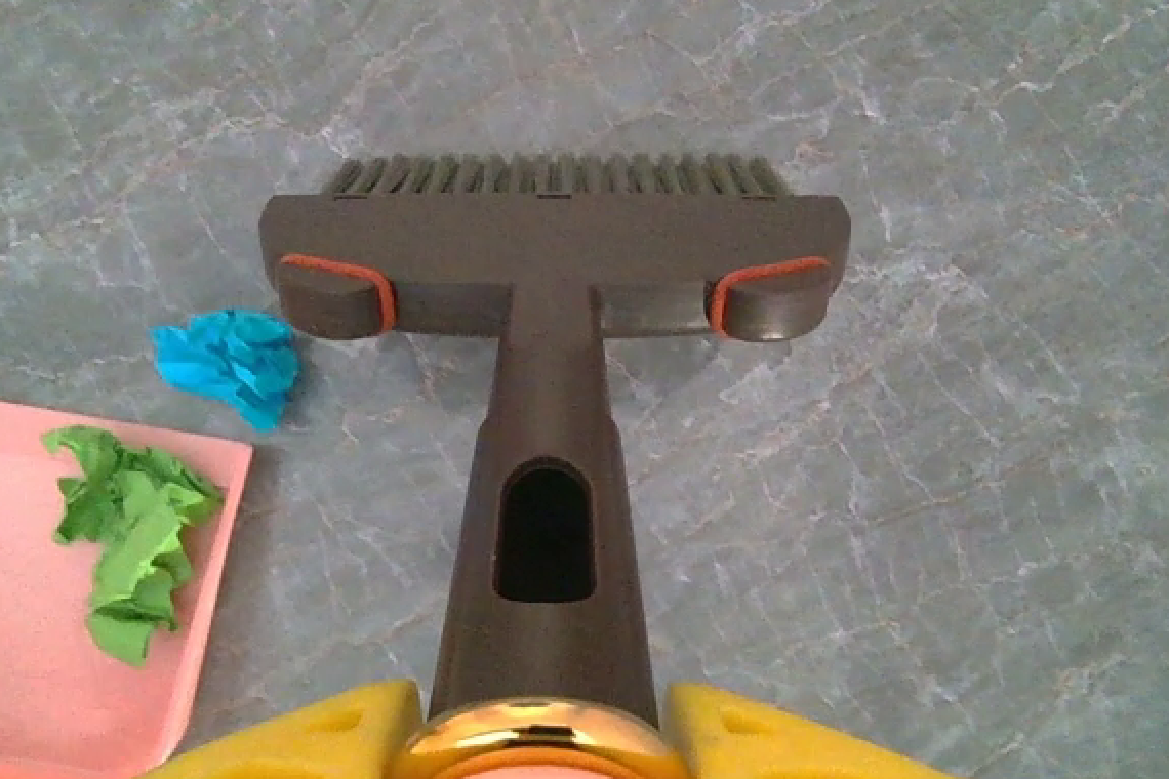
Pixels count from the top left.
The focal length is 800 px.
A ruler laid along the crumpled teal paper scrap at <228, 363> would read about 5 cm.
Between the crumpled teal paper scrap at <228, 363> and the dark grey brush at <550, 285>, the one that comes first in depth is the dark grey brush.
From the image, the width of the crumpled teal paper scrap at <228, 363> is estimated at 3 cm.
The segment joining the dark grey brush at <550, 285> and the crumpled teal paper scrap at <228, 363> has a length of 14 cm.
